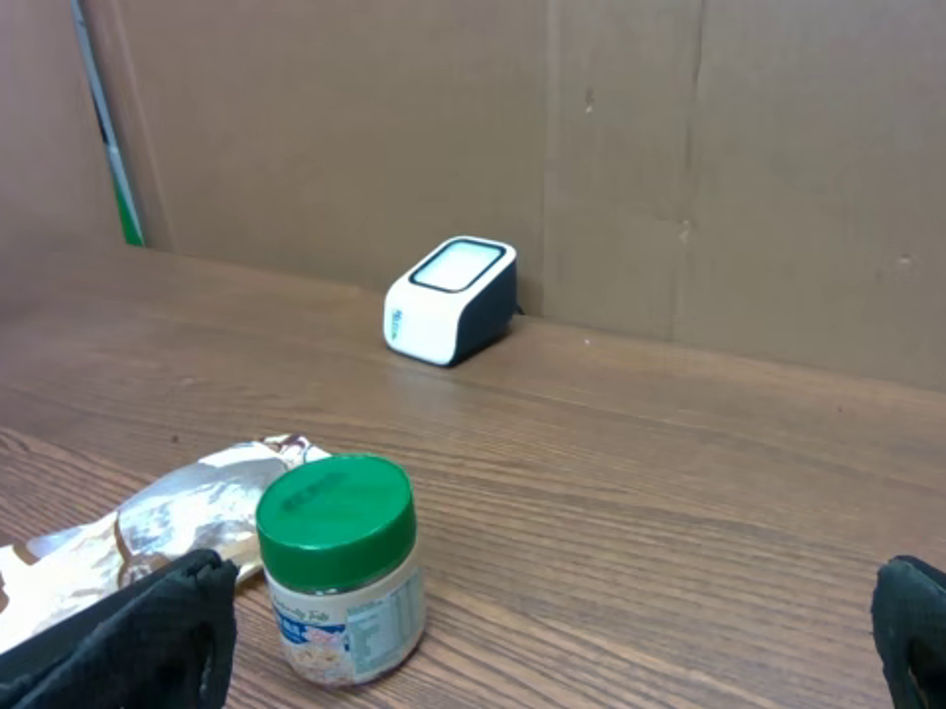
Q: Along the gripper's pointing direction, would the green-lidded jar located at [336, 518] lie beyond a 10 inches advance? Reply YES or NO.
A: NO
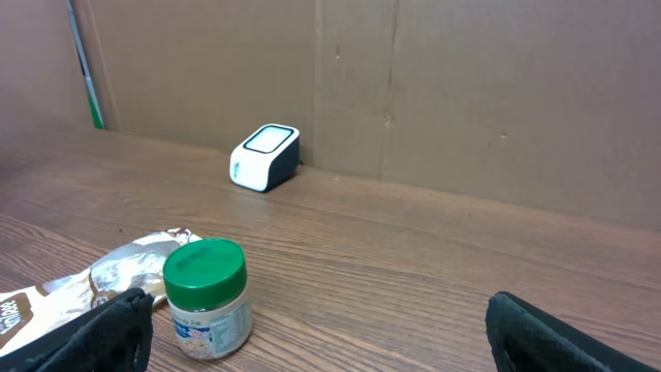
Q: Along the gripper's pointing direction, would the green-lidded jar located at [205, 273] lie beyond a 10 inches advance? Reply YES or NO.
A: NO
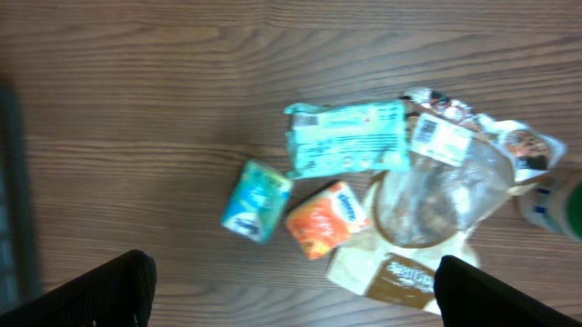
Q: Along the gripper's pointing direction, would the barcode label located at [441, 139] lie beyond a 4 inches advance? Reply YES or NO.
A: YES
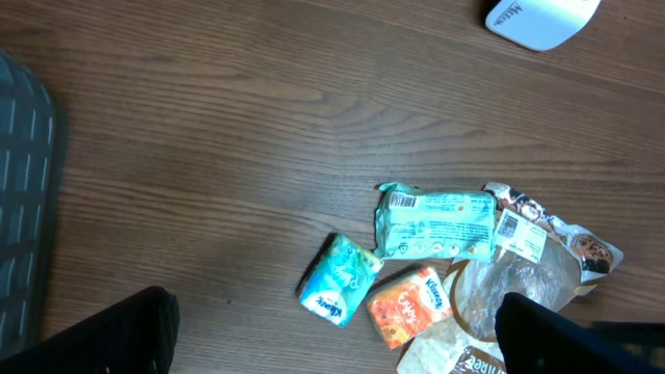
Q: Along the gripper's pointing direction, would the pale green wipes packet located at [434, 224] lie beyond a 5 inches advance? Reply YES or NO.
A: YES
